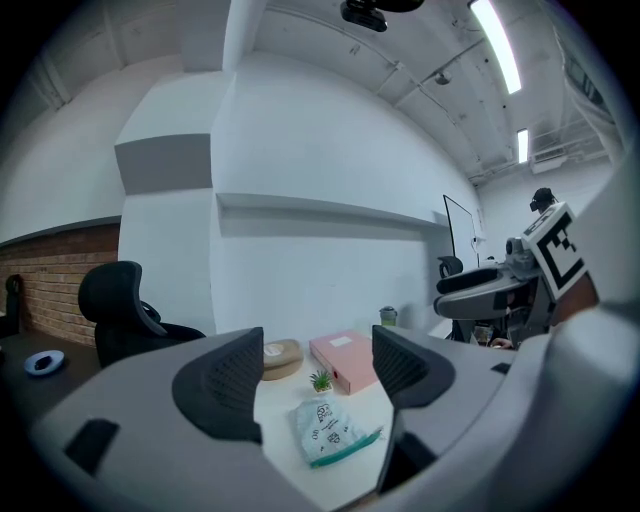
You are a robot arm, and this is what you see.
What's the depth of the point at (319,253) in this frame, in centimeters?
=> Maybe 84.5 centimeters.
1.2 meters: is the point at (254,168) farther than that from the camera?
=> No.
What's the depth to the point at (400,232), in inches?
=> About 47.6 inches from the camera.
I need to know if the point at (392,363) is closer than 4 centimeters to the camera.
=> No.
